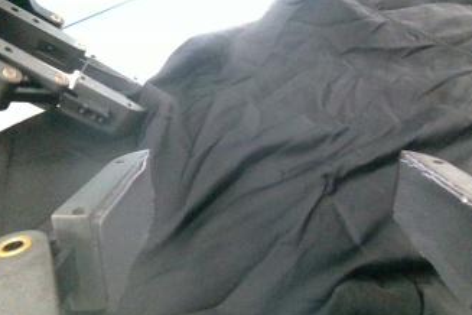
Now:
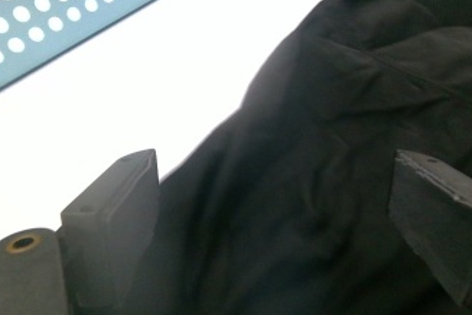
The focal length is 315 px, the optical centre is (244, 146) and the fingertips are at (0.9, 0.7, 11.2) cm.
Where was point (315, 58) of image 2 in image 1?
[330, 5]
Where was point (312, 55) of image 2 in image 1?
[328, 3]
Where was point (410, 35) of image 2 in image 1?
[414, 4]
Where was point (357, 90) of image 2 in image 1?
[365, 34]
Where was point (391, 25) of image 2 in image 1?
out of view
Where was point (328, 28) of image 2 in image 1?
out of view
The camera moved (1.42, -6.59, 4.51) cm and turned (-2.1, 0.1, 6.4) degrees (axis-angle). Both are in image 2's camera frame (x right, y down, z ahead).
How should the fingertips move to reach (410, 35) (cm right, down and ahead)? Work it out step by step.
In image 1: (414, 4)
Lens distortion: small
Without the rotation = (414, 4) rotated by (2.1, -0.1, -6.4) degrees = (399, -28)
Shift in y = -28 - 35 = -63 px
Pixels from centre = -28 - 146 = -174 px
Depth = (focal length * move down - pixels from centre * move ahead) / shift = (315 * (-6.59) - (-174) * 4.51) / (-63) = (-2075.85 - (-784.74)) / (-63) = -1291.11 / (-63) = 20.5 cm
Right of the camera ≈ 10.9 cm
Down from the camera ≈ -7.4 cm
Offset = (right, down, depth) - fingertips = (10.9, -7.4, 20.5) - (0.9, 0.7, 11.2) = (10.0, -8.1, 9.3) cm
Would the fingertips close on that exact spot? no
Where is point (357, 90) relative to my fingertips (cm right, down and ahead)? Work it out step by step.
In image 1: (365, 34)
Lens distortion: small
Without the rotation = (365, 34) rotated by (2.1, -0.1, -6.4) degrees = (352, 8)
Shift in y = 8 - 90 = -82 px
Pixels from centre = 8 - 146 = -138 px
Depth = (focal length * move down - pixels from centre * move ahead) / shift = (315 * (-6.59) - (-138) * 4.51) / (-82) = (-2075.85 - (-622.38)) / (-82) = -1453.47 / (-82) = 17.7 cm
Right of the camera = (x - centre x) * depth / focal length = (357 - 244) * 17.7 / 315 = 6.3 cm
Down from the camera = (y - centre y) * depth / focal length = (90 - 146) * 17.7 / 315 = -3.1 cm
Offset = (right, down, depth) - fingertips = (6.3, -3.1, 17.7) - (0.9, 0.7, 11.2) = (5.4, -3.8, 6.5) cm
Would the fingertips close on that exact spot? no
